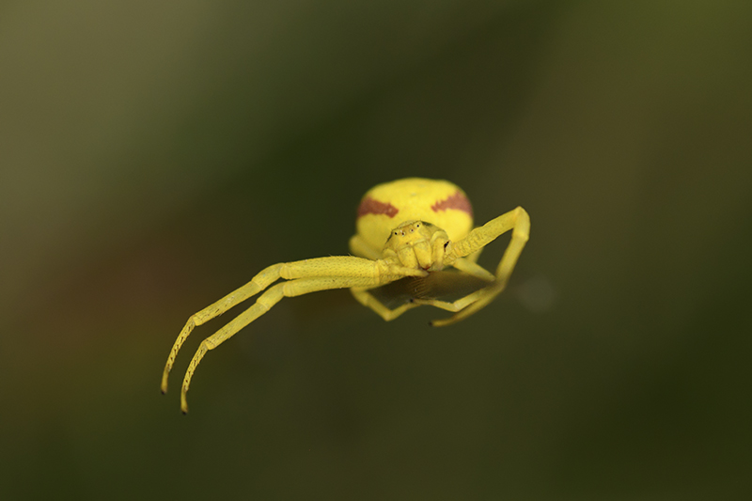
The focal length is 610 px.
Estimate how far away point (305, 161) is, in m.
0.037
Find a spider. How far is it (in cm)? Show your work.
Pixel: (382, 259)
Edges: (167, 358), (525, 211)
Apparent span = √((525 − 167)² + (358 − 211)²) = 387 px
True span ≈ 2.0 cm
Depth = focal length × true span ÷ apparent span = 610 × 2.0 ÷ 387 = 3.2 cm
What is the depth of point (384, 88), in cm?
4.1
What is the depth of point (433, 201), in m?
0.037
